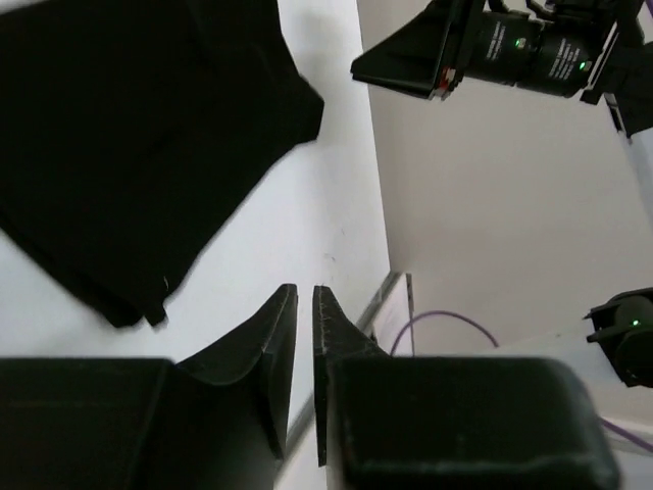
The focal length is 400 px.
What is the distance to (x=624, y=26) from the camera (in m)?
0.318

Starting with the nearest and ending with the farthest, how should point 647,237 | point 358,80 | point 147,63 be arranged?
point 147,63, point 358,80, point 647,237

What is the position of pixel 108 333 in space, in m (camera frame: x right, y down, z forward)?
(-0.132, 0.053, 0.251)

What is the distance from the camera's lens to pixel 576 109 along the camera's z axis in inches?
23.28

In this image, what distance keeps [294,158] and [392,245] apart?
43.4 cm

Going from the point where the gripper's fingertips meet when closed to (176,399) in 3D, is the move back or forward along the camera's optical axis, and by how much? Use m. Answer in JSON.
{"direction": "back", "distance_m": 0.106}

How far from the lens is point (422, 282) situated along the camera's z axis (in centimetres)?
83.0

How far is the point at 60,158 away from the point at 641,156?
43.7cm

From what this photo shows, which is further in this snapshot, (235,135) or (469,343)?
(469,343)

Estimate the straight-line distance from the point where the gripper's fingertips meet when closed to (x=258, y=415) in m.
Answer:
0.075

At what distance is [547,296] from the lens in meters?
0.722

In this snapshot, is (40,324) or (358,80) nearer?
(40,324)

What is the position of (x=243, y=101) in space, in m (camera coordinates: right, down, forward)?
(-0.064, -0.126, 0.341)

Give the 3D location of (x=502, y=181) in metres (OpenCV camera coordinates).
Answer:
(0.313, -0.115, 0.680)

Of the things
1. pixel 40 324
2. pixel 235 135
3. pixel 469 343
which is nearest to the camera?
pixel 40 324

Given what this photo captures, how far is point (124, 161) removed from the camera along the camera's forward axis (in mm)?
245

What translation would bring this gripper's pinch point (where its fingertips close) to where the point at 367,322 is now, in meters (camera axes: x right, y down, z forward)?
(0.087, 0.105, 0.520)

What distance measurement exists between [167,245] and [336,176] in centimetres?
31.0

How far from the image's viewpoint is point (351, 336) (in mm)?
94

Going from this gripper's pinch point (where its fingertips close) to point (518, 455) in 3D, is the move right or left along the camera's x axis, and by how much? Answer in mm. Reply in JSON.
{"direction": "right", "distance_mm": 20}

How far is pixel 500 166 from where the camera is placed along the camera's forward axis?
0.672 m

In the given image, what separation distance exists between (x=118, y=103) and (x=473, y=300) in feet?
2.383

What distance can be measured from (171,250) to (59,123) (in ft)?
0.335

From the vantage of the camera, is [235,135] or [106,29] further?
[235,135]

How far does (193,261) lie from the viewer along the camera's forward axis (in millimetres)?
301

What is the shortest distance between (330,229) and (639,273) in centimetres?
51.8

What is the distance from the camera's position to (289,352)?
139 millimetres
